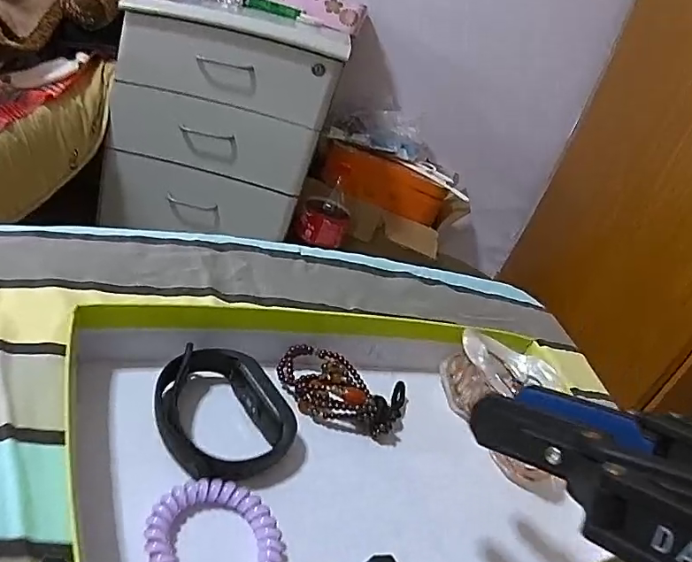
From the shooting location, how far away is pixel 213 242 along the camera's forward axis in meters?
0.34

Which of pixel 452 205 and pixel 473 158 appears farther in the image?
pixel 473 158

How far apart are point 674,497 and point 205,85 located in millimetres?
948

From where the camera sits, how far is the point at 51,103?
0.79 metres

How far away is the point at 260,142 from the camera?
0.97m

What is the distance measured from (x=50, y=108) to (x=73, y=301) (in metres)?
0.70

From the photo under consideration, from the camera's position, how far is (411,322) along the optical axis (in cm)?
29.7

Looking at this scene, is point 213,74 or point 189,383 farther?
point 213,74

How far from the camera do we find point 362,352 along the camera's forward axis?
0.29 metres

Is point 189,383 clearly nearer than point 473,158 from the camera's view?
Yes

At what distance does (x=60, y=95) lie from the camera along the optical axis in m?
0.81

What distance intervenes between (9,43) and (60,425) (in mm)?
828

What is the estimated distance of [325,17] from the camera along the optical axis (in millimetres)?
1108

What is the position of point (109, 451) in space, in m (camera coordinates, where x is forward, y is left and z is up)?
(0.190, 0.092, -0.065)

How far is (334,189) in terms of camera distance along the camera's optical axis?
46.84 inches

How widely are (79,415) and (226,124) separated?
83.1 cm

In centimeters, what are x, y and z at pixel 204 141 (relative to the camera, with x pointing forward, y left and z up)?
(96.4, 24.4, 26.6)

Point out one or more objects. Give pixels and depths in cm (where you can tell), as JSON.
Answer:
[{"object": "dark red bead bracelet", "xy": [333, 392]}, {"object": "green-rimmed white tray", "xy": [81, 488]}, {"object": "purple coil hair tie", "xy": [215, 550]}, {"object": "black wristband", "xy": [223, 419], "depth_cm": 22.7}]
